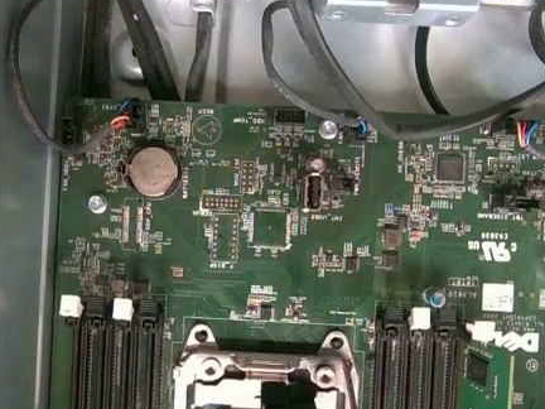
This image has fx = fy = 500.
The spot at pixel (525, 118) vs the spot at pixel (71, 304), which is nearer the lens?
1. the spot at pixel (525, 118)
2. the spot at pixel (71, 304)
2.
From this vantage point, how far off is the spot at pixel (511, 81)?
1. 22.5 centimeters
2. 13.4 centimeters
1.
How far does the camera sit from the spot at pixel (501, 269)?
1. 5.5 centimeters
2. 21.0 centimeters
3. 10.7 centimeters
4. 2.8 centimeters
2.
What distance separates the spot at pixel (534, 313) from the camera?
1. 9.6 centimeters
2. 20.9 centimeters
2.
